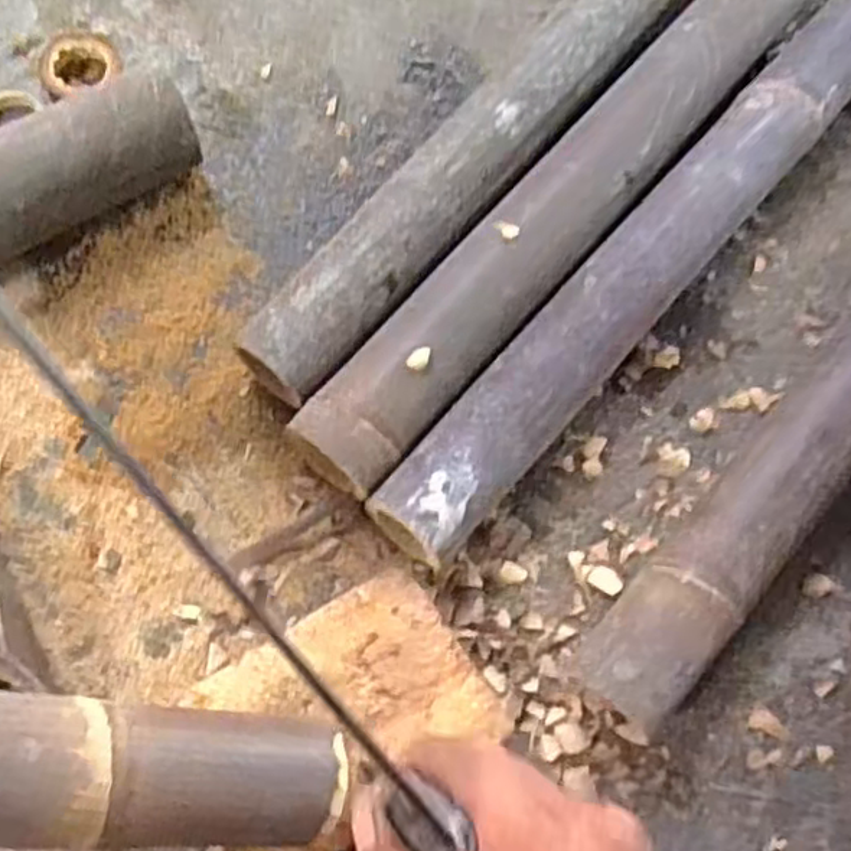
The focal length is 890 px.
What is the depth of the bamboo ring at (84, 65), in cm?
66.0
